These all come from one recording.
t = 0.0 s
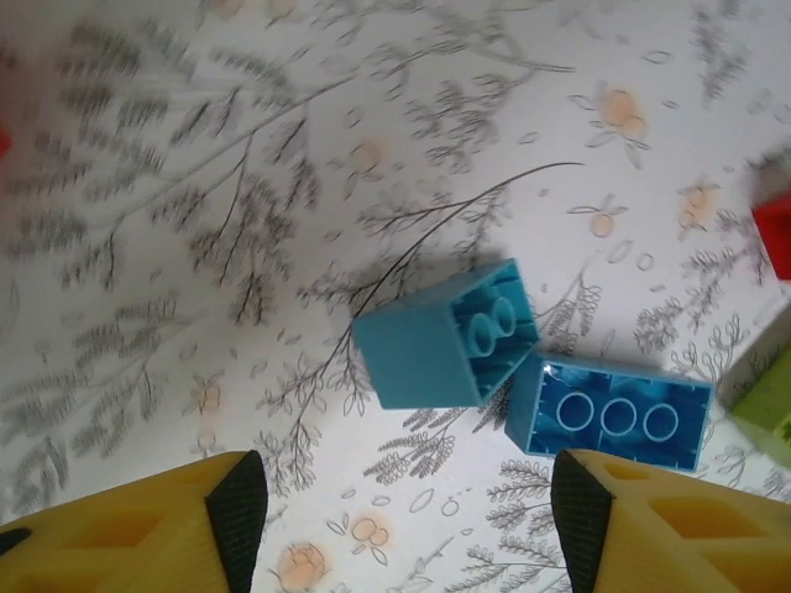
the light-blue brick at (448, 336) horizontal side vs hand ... right
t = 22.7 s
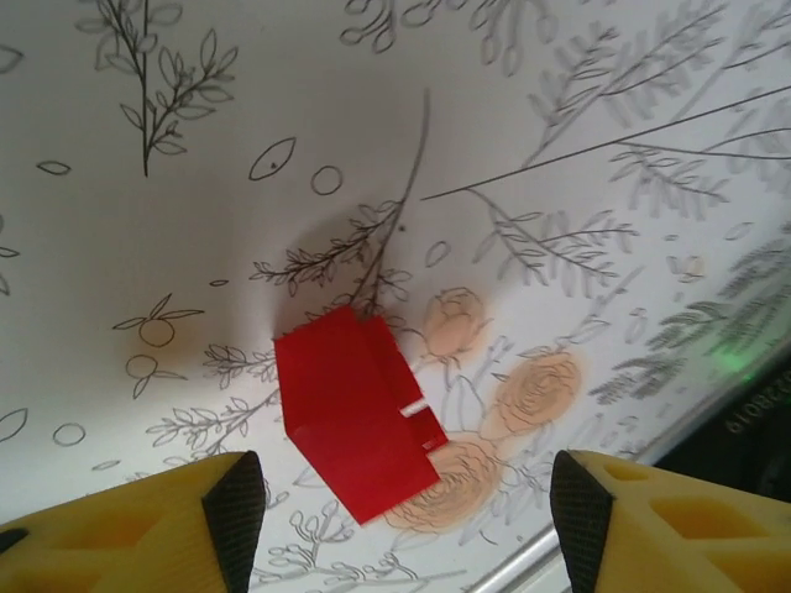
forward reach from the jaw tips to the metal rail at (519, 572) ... 4.7 centimetres
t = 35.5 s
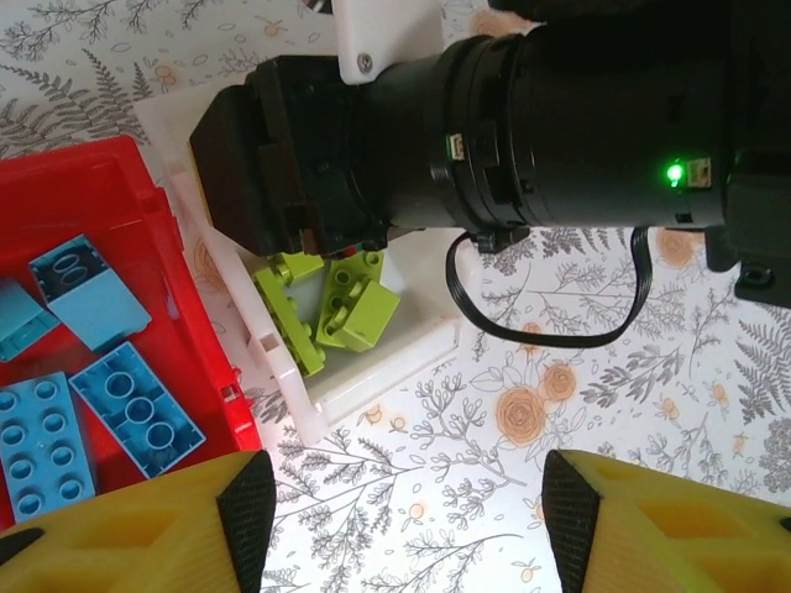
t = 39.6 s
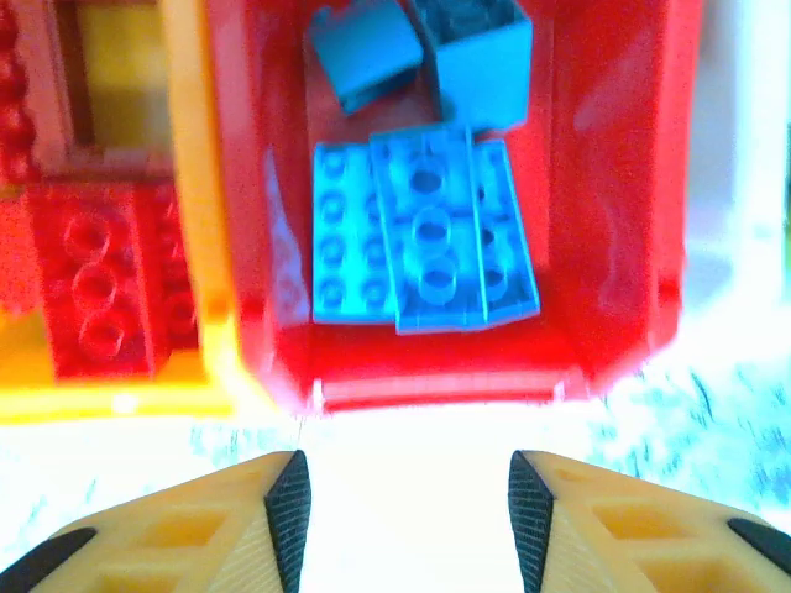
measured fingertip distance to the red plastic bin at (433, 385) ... 7.8 centimetres
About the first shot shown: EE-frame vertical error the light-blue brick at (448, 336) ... up: 0.5 centimetres
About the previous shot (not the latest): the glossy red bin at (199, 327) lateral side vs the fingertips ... left
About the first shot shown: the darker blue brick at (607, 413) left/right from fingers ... right: 6.9 centimetres
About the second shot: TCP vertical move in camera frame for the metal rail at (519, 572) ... down
